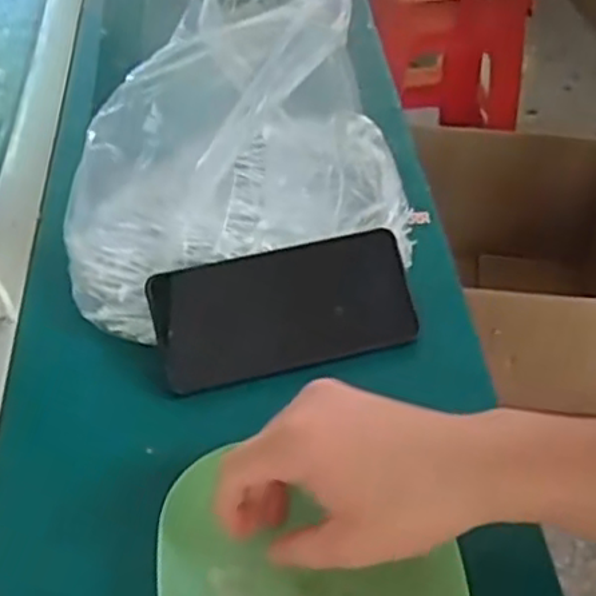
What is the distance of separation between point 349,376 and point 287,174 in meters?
0.159

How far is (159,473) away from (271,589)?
100 millimetres

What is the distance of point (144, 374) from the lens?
47.9 centimetres

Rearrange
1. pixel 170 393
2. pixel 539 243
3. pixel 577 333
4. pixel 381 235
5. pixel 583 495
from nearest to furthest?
pixel 583 495
pixel 170 393
pixel 381 235
pixel 577 333
pixel 539 243

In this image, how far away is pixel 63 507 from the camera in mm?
425

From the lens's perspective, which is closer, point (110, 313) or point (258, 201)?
point (110, 313)

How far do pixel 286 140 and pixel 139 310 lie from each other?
6.31 inches

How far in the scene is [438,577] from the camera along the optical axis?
0.357m

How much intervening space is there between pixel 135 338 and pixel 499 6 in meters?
1.218

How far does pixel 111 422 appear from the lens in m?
0.462

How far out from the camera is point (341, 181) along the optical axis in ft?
1.842

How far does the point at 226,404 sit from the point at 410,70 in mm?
1563

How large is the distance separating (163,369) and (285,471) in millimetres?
161

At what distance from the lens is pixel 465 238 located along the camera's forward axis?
1.701 metres

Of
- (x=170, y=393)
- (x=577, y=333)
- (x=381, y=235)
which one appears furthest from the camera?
(x=577, y=333)

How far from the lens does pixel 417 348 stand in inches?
19.26

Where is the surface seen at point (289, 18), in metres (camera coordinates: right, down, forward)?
(-0.007, -0.192, 0.554)

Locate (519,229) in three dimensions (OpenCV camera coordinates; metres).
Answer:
(0.455, -0.139, 1.639)

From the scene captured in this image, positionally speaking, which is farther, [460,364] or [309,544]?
[460,364]

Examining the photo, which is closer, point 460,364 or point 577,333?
point 460,364

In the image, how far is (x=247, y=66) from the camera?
564 millimetres

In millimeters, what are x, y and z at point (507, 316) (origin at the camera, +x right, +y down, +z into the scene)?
(314, 29, 1186)

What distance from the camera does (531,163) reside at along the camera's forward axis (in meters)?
1.505
